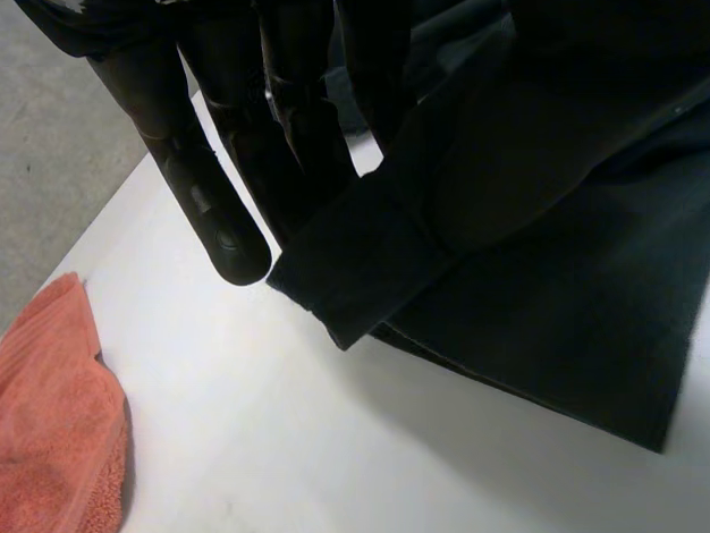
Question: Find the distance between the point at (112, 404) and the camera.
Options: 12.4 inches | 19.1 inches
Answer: 12.4 inches

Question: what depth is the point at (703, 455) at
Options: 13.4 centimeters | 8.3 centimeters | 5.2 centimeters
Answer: 13.4 centimeters

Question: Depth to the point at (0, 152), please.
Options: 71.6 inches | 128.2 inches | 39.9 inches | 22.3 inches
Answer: 22.3 inches

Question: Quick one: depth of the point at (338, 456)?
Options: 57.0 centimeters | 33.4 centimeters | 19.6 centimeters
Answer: 19.6 centimeters

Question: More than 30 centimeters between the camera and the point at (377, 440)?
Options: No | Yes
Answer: No

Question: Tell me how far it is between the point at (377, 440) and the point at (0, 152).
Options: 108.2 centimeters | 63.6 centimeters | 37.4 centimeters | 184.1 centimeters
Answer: 63.6 centimeters

